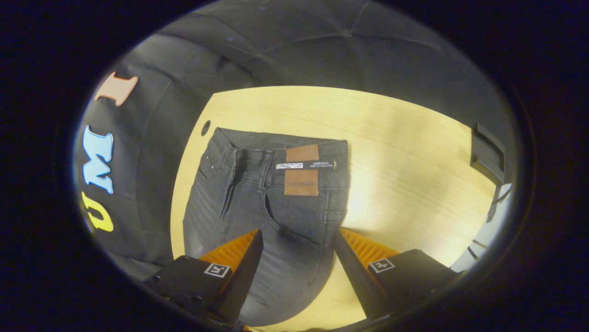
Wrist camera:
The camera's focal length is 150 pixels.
need distance the jeans at (258, 203) to pixel (269, 199)
A rough figure will do.
2cm
What is the depth value of the table at (404, 157)?
1. 7cm
2. 4cm
3. 12cm
3
How far is the jeans at (258, 203) from where the picture was taken?
1. 18cm
2. 36cm
1
As seen in the photo, which lies farther from the camera: pixel (320, 100) or pixel (197, 159)?
1. pixel (320, 100)
2. pixel (197, 159)
2
Which is farther out, the waist at (280, 145) or pixel (207, 162)?
1. pixel (207, 162)
2. the waist at (280, 145)
1
distance the table at (404, 157) and the waist at (280, 145)
1. 15cm
2. 30cm
1
Give me the depth of pixel (216, 152).
1. 151cm
2. 48cm
3. 85cm
4. 27cm
4
